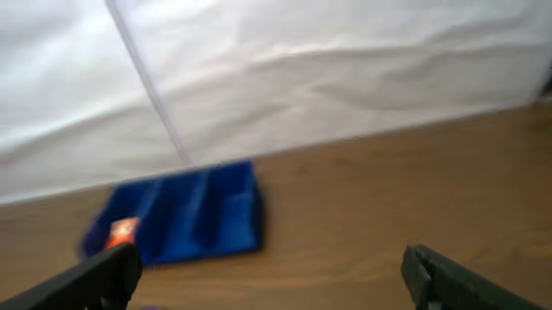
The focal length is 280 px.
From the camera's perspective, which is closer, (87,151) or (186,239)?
(186,239)

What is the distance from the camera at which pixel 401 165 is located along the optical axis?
0.553 meters

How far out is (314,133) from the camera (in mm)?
653

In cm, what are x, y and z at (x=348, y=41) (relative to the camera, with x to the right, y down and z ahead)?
(14.0, -21.8, 52.7)

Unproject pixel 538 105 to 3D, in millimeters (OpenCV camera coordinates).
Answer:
(567, -112, 602)

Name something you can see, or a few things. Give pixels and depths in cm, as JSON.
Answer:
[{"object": "tray", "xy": [180, 219], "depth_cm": 57.1}, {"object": "white sheet", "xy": [301, 77], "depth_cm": 56.9}]

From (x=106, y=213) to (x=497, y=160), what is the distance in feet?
2.377

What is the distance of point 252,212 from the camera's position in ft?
1.491

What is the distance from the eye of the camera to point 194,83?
0.576 meters

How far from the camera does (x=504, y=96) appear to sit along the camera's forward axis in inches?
23.48

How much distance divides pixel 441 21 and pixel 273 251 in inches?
19.86

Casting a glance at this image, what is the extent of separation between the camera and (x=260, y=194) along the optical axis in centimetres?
51.7

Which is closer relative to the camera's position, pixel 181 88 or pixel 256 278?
pixel 256 278

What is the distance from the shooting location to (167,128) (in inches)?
25.26

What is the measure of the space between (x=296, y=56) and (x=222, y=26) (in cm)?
14.6

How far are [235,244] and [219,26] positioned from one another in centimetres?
39.3

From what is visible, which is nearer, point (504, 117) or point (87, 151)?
point (504, 117)

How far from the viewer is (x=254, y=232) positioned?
450mm
